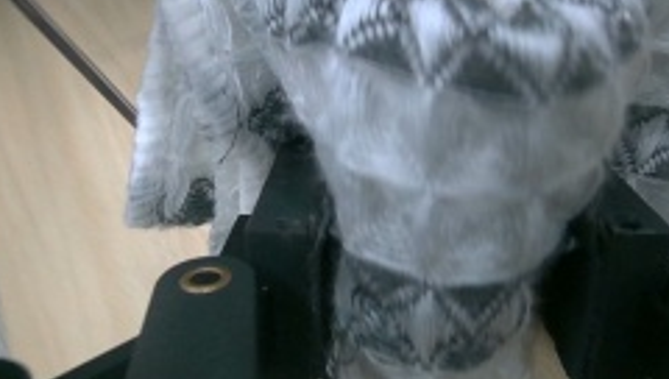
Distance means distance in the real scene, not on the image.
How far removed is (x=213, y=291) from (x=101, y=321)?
0.094 metres

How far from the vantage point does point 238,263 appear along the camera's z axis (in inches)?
2.90

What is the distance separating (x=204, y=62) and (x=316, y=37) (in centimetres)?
2.7

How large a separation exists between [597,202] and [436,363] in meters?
0.029

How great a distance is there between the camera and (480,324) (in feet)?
0.244

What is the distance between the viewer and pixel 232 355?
59 millimetres

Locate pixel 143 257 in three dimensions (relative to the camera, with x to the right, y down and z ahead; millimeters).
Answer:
(-47, 17, 156)

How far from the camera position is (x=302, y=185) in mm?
83

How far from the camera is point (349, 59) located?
6.3cm

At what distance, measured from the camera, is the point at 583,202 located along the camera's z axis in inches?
2.91

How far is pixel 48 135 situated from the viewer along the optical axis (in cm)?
18.6

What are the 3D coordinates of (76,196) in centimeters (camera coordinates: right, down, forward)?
(-7.0, 0.1, 17.1)

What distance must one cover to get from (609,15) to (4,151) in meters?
0.180

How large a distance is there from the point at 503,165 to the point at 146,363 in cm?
4.0

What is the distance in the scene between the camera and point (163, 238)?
0.158m

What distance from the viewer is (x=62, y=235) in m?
0.166

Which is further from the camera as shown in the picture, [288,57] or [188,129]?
[188,129]

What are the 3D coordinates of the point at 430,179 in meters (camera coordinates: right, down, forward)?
(0.011, -0.001, 0.066)

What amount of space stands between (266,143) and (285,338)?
3.0 centimetres

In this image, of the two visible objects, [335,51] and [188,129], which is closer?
[335,51]
